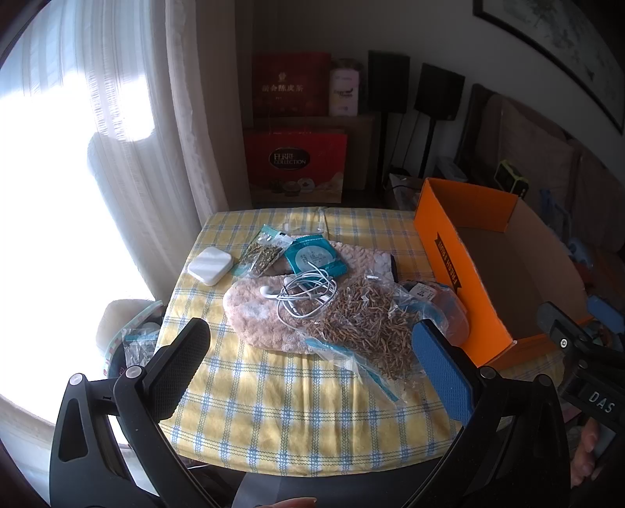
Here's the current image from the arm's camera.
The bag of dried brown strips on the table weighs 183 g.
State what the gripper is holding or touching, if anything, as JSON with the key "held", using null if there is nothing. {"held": null}
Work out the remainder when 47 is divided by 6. 5
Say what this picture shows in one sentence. It shows a cluttered table in a living room, with bagged dried goods, a white cable and an open orange box, seen from above a pair of grippers.
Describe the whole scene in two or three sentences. A table with a yellow and blue plaid cloth stands beside a bright, curtained window, with a pile of items on it including bags of dried brown material, a coiled white cable and a fluffy pinkish item. An open orange box sits at the right of the table, and black gripper jaws reach in from the lower edges. Behind the table are red boxes, two black speakers on stands and a sofa under a framed picture.
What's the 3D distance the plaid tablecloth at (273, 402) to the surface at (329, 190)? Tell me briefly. Close to 633 millimetres.
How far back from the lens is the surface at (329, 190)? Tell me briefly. About 730 millimetres.
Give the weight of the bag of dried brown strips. 183 g
